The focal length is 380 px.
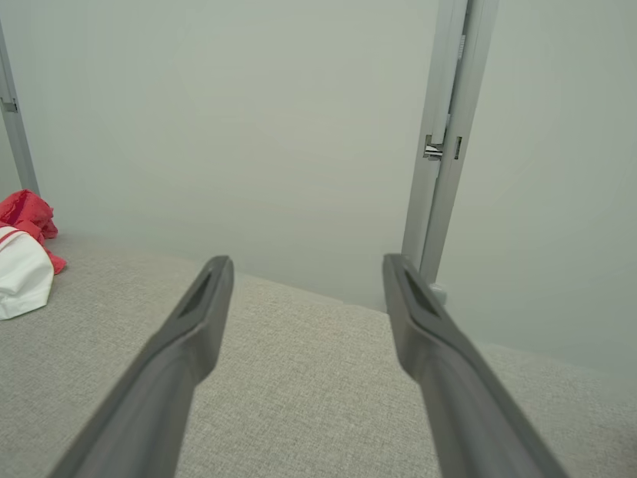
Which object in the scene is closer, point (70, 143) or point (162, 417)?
point (162, 417)

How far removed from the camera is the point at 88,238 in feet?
1.629

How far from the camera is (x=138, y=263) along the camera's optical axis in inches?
17.13

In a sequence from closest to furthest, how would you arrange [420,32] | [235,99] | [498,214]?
[420,32], [498,214], [235,99]

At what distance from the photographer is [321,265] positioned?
721mm

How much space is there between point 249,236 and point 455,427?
0.710 m

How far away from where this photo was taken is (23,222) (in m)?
0.418

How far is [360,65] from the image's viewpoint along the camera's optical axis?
1.869 feet

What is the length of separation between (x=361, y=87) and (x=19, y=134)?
0.870 m

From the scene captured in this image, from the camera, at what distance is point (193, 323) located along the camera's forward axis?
0.260 feet

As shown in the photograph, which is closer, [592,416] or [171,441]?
[171,441]

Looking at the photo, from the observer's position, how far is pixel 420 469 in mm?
224

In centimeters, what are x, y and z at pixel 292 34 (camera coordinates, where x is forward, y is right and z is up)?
(58.5, -4.1, 32.1)

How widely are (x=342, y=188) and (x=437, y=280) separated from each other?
22.7cm

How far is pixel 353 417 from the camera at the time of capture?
0.254 meters

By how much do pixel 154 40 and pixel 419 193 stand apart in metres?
0.553

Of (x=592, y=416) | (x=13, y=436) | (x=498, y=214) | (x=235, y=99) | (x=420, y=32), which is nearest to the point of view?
(x=13, y=436)

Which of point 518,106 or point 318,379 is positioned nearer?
point 318,379

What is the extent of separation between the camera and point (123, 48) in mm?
697

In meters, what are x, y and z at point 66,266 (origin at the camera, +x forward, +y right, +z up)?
(0.410, -0.288, -0.032)

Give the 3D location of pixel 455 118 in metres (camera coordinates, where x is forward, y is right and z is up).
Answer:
(0.563, 0.200, 0.175)

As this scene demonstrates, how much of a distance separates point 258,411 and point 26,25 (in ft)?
3.196

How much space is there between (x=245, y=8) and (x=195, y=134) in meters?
0.239
